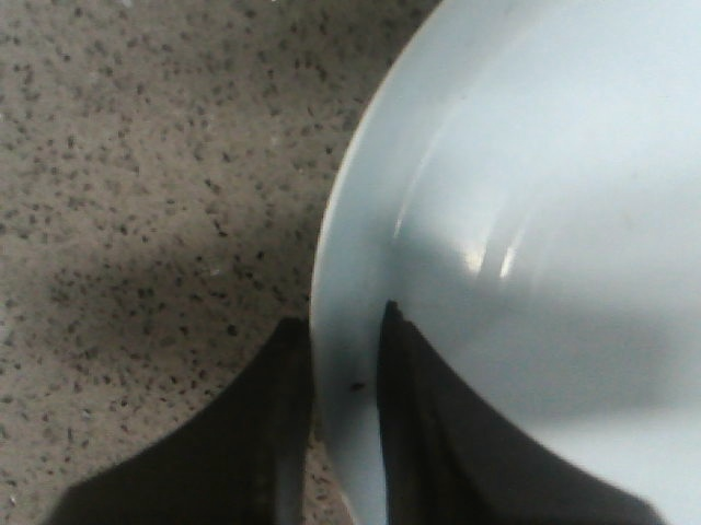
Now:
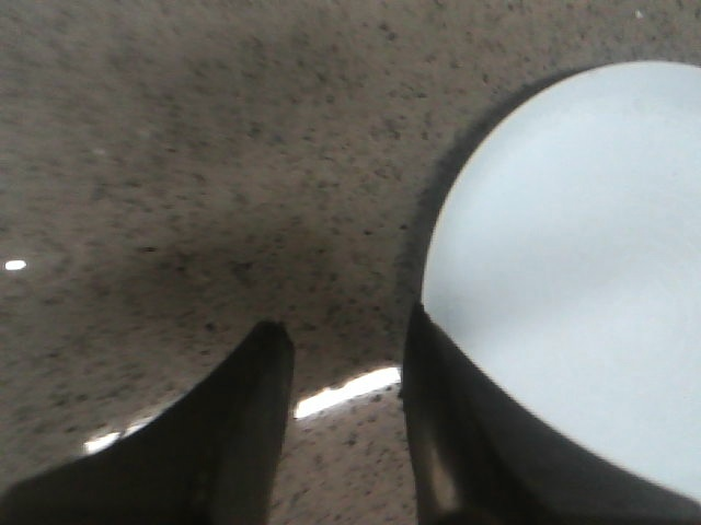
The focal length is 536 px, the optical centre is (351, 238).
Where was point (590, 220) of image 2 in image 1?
out of view
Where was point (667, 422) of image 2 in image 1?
out of view
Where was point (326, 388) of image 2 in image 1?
out of view
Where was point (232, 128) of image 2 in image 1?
out of view
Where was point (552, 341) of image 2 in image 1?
out of view
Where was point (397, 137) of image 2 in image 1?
out of view
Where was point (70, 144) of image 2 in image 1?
out of view
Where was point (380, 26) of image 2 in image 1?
out of view
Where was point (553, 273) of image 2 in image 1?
out of view
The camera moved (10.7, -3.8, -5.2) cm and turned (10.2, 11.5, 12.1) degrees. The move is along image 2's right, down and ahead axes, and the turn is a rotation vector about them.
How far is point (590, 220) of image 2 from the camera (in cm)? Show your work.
In image 1: out of view, so can't triangulate
Depth by eye ≈ 20.3 cm
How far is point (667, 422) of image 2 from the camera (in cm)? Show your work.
In image 1: out of view, so can't triangulate
Depth by eye ≈ 20.5 cm
